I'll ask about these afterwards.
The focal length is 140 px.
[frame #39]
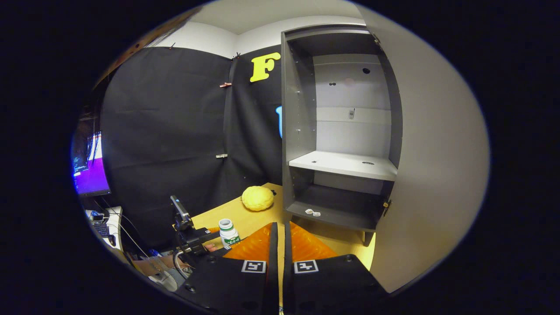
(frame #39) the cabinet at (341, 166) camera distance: 0.354m
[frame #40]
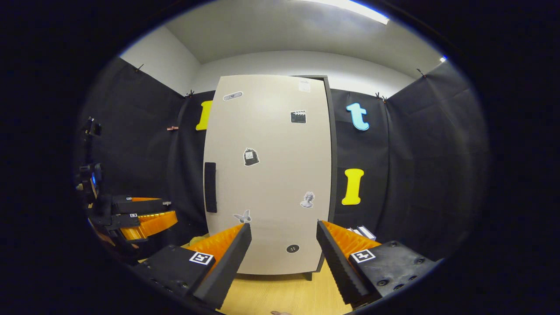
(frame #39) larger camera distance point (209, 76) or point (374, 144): point (209, 76)
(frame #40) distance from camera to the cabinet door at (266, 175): 0.356m
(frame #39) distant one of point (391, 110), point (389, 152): point (389, 152)
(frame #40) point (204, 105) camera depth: 0.916m
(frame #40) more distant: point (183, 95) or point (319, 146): point (183, 95)
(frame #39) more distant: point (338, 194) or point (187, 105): point (187, 105)
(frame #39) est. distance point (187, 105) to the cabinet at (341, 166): 1.051m
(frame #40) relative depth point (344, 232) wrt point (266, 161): -0.253m
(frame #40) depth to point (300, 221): 0.347m
